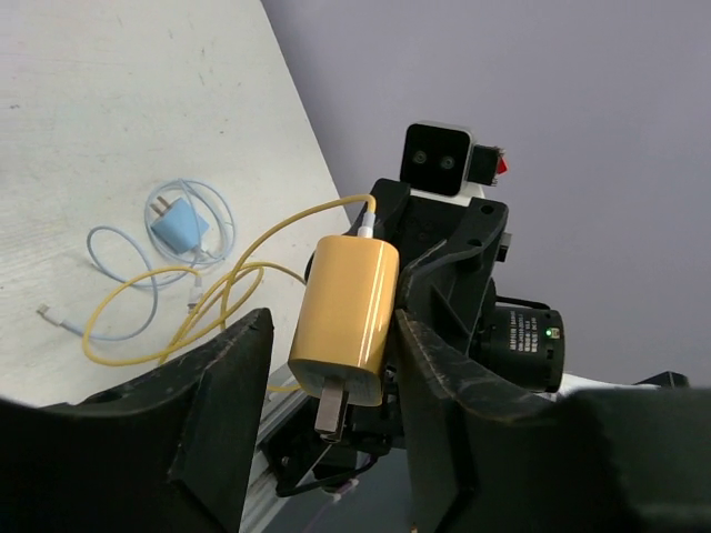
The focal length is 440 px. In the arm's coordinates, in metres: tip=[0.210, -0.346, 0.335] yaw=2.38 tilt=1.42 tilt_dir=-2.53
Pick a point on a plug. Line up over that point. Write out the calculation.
Plug: at (179, 227)
Going straight down, the gripper lands at: (9, 398)
Error right in the picture ≈ 0.088 m
Error up in the picture ≈ 0.178 m
Picture right, in the arm's axes = (cos(yaw), sin(yaw)) = (cos(2.38), sin(2.38)) = (-0.724, 0.690)
Picture up, in the arm's axes = (-sin(yaw), cos(yaw)) = (-0.690, -0.724)
Move = error right * picture right + error up * picture up = 0.088 * (-0.724, 0.690) + 0.178 * (-0.690, -0.724) = (-0.187, -0.068) m
Target = tip + move = (0.210, -0.346) + (-0.187, -0.068) = (0.023, -0.414) m
Distance to move = sqrt((-0.187)^2 + (-0.068)^2) = 0.199 m
Lined up to begin with (within 0.02 m)? 0.199 >= 0.02, so no
